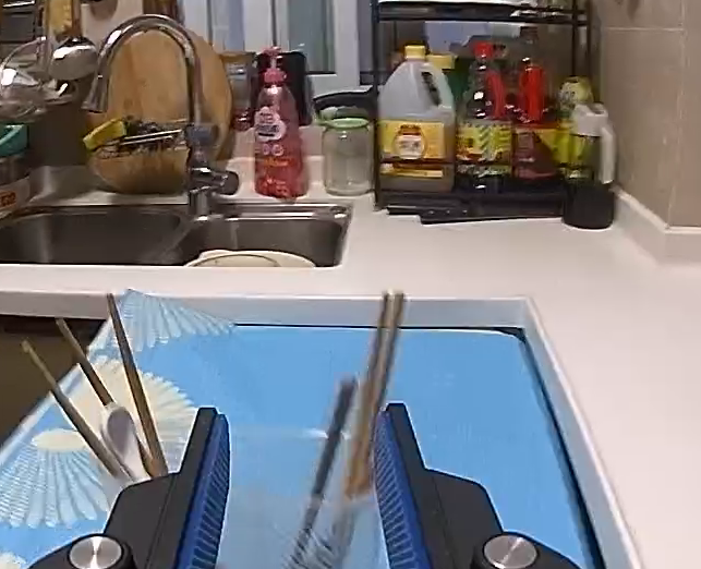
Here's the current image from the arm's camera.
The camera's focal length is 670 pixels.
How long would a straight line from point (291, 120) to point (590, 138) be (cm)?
54.0
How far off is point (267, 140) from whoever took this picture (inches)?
47.9
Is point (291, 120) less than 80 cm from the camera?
No.
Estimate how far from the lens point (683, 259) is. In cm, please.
85.1
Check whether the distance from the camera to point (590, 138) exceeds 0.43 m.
Yes.
